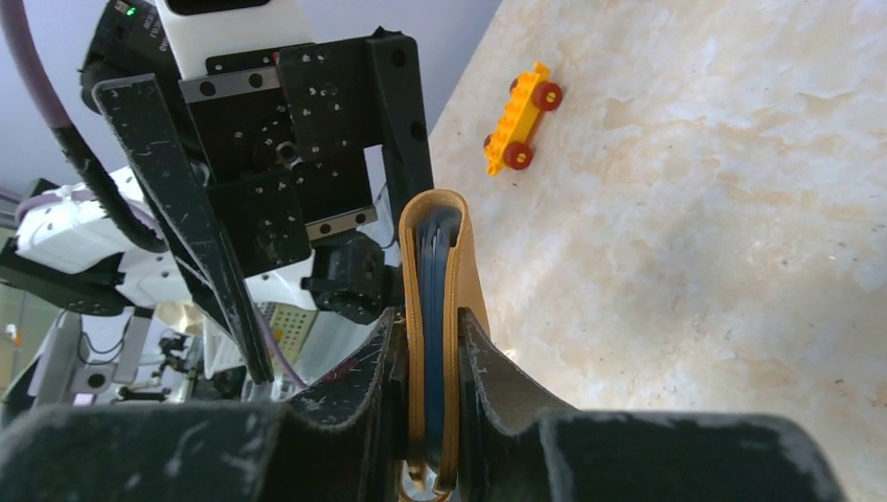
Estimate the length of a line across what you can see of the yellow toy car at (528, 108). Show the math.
Physical size ≈ 11.8 cm
Edge pixels: (494, 175), (549, 69)
Size in pixels = √((549 − 494)² + (175 − 69)²) = 119 px
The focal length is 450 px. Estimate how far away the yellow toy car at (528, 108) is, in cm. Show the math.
Distance from the camera = focal length × physical size / size in pixels = 450 × 11.8 / 119 = 44.6 cm
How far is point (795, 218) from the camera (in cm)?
24.5
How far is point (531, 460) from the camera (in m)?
0.039
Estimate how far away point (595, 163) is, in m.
0.385
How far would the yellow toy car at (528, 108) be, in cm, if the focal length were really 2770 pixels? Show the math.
Distance from the camera = focal length × physical size / size in pixels = 2770 × 11.8 / 119 = 274.7 cm
